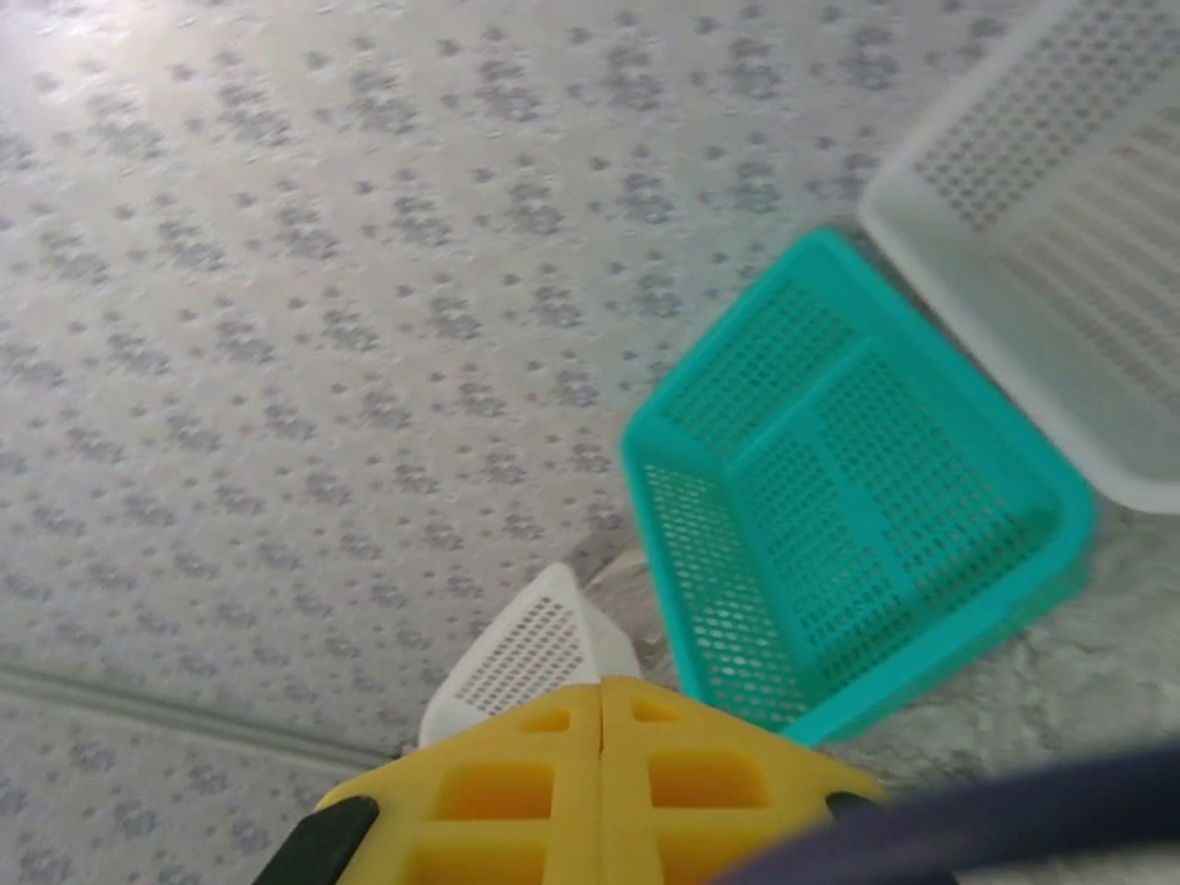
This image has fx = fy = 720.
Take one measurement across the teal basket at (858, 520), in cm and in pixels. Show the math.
Real size ≈ 26.5 cm
Opposite edges: (679, 674), (980, 373)
Apparent size = √((980 - 679)² + (674 - 373)²) = 426 px
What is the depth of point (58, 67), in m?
0.456
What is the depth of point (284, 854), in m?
0.056
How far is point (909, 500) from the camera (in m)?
0.518
